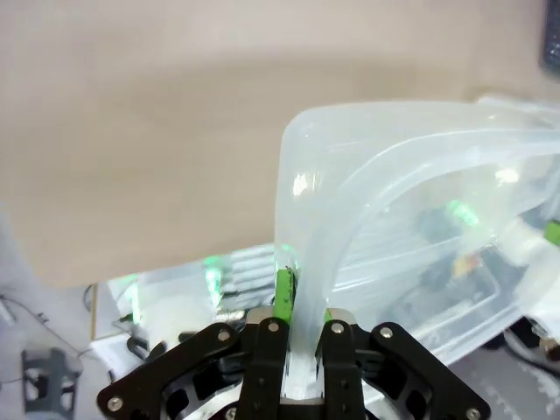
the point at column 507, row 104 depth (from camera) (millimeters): 463
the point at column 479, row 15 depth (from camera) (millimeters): 341
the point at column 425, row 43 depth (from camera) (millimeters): 343
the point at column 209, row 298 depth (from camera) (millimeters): 522
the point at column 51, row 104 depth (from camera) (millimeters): 236
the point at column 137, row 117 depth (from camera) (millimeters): 280
